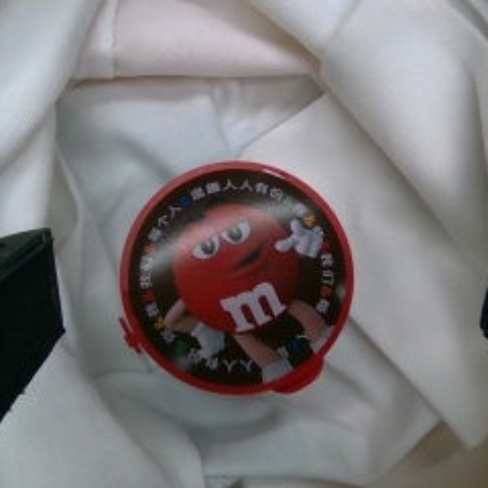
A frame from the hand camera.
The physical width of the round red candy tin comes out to six centimetres.
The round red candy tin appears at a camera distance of twelve centimetres.
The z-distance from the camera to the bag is fifteen centimetres.
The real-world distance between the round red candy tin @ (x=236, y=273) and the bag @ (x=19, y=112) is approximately ten centimetres.
